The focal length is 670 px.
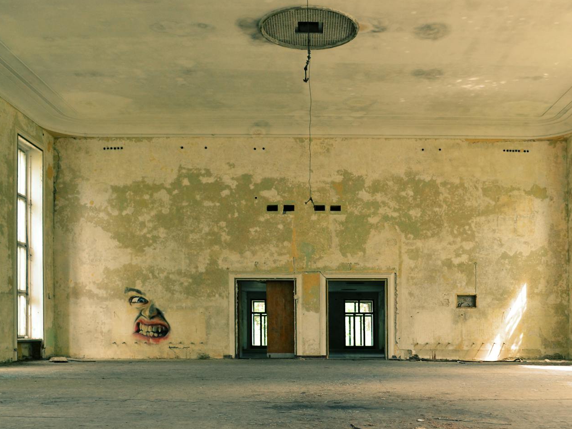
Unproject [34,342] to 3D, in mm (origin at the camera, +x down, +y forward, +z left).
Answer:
(2491, 12942, 4878)

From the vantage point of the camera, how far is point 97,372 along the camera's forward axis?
9958 millimetres

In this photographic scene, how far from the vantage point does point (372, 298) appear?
79.7 feet

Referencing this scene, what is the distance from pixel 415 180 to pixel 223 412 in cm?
934

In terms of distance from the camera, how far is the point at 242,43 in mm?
10107

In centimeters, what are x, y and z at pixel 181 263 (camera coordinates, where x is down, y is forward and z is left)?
(101, 1377, 215)

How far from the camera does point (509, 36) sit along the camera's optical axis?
9.73m

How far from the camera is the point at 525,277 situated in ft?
44.8

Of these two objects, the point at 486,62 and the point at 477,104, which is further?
the point at 477,104

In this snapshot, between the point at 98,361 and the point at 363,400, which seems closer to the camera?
the point at 363,400

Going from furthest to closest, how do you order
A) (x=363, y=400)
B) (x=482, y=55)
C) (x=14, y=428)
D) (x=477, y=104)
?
(x=477, y=104) > (x=482, y=55) > (x=363, y=400) > (x=14, y=428)

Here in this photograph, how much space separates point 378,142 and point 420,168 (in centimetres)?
103

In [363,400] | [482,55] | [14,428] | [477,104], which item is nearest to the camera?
[14,428]

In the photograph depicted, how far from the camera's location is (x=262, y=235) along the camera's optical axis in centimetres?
1389

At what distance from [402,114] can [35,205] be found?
761cm

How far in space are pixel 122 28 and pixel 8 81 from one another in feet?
9.86

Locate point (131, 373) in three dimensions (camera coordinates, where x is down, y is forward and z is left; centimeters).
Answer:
(235, 978, 228)

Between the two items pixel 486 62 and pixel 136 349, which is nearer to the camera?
pixel 486 62

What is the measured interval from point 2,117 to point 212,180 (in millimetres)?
4172

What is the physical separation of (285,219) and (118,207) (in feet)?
11.4

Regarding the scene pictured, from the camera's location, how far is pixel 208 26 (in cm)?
952

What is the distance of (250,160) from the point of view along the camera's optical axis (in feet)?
46.4

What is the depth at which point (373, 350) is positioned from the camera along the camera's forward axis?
2096 centimetres
